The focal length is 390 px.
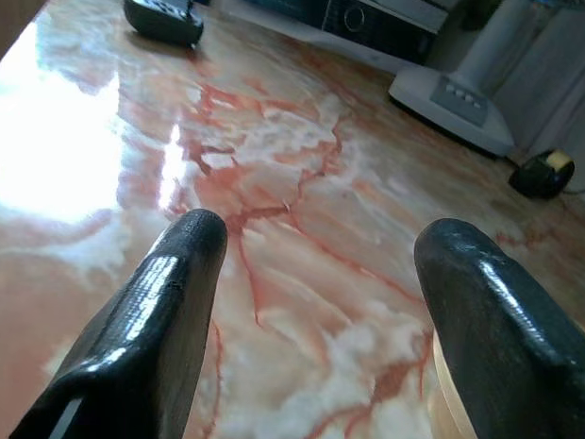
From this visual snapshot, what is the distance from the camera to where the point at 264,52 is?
622mm

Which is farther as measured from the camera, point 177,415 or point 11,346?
point 11,346

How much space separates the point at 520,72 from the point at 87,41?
859 mm

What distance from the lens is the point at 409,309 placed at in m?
0.280

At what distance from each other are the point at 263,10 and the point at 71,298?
0.798 meters

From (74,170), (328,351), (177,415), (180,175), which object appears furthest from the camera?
(180,175)

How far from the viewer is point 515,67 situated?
853 millimetres

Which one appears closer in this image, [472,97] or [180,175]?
[180,175]

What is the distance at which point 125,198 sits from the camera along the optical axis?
24.7cm

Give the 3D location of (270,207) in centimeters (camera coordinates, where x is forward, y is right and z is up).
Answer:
(30.7, -1.8, 1.0)

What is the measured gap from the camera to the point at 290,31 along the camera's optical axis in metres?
0.808

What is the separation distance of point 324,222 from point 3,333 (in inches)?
8.82

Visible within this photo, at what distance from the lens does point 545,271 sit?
0.421 meters

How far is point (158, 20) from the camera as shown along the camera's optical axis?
46.8 centimetres

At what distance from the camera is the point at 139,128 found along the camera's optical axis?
1.034ft

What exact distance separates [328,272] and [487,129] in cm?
52.9

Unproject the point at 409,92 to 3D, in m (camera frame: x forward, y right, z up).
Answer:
(0.669, 0.206, 0.221)

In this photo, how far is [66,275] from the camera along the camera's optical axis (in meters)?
0.190

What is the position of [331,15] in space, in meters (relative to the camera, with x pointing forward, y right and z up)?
(0.852, 0.088, 0.454)

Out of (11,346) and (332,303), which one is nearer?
(11,346)

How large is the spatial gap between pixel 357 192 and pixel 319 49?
507 mm

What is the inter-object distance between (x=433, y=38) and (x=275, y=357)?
1029 millimetres

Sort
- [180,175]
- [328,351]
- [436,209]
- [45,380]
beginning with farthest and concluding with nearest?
[436,209]
[180,175]
[328,351]
[45,380]
